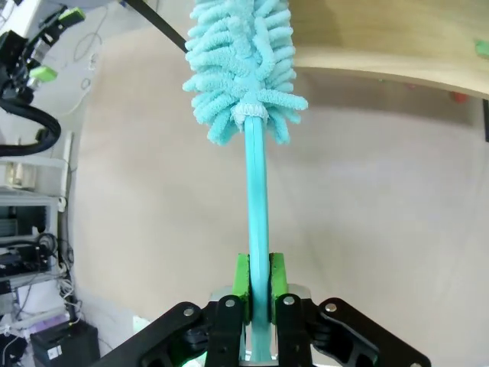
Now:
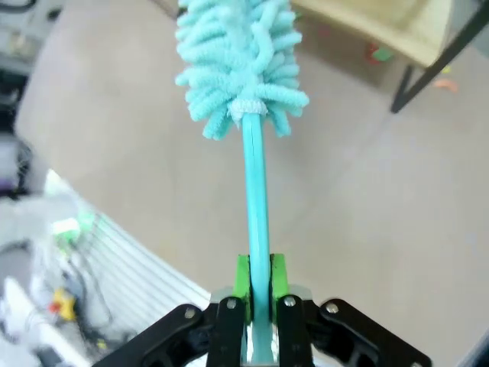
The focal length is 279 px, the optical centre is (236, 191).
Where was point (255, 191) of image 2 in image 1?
moved
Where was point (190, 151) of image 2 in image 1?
[339, 266]
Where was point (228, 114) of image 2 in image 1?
moved
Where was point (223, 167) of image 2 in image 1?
[383, 269]
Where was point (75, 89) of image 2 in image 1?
[141, 233]
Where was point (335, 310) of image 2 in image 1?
on the gripper
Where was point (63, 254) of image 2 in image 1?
out of view
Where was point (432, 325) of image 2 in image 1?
out of view
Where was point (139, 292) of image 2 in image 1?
out of view
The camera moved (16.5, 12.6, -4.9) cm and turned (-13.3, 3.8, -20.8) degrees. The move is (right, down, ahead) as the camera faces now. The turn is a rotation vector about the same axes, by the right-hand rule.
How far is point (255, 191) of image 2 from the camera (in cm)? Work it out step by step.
In image 1: it moved, so can't triangulate
Estimated depth ≈ 12.0 cm
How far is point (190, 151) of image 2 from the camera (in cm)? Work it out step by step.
In image 1: (339, 266)
Lens distortion: too large to triangulate
Estimated depth ≈ 44.9 cm
